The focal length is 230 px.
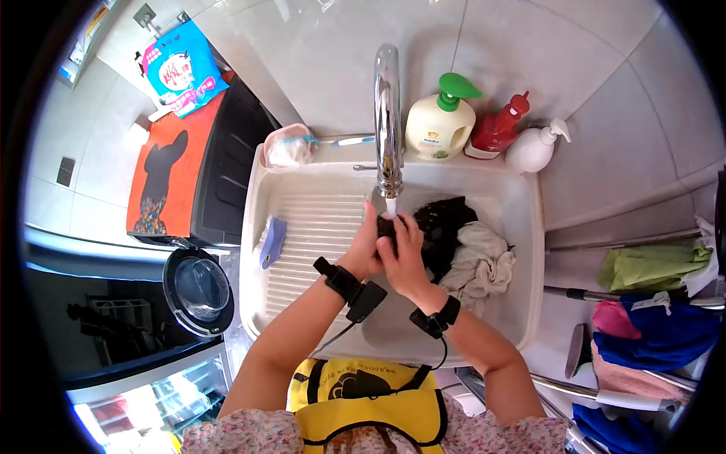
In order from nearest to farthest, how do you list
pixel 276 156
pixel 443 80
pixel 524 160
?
pixel 443 80 → pixel 524 160 → pixel 276 156

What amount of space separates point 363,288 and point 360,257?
50mm

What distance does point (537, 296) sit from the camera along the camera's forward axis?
470 mm

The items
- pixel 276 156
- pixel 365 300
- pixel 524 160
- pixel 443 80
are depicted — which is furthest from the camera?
pixel 276 156

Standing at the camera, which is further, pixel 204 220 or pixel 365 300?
pixel 204 220

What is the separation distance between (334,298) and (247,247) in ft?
1.161

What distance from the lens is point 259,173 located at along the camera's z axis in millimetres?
567

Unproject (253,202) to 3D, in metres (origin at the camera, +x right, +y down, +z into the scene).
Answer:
(-0.346, -0.057, 0.561)

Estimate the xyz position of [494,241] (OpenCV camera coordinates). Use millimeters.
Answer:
(329, 50, 619)

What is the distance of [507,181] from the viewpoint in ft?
1.817

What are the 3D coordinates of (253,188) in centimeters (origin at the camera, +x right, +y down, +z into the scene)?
(-34.8, -9.6, 56.2)

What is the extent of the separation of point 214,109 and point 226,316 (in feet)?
3.072

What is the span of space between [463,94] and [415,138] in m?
0.169

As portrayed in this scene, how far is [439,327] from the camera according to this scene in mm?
350

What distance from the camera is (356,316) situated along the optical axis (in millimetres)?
338

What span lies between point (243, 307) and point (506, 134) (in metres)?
0.746

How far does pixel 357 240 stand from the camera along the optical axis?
0.371 metres

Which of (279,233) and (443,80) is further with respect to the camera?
(279,233)

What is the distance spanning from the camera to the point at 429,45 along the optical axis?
266mm

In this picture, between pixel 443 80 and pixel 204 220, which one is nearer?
pixel 443 80

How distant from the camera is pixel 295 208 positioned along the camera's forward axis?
61.5 cm

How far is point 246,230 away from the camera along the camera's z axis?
1.789 feet

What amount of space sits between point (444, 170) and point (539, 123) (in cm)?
29.5
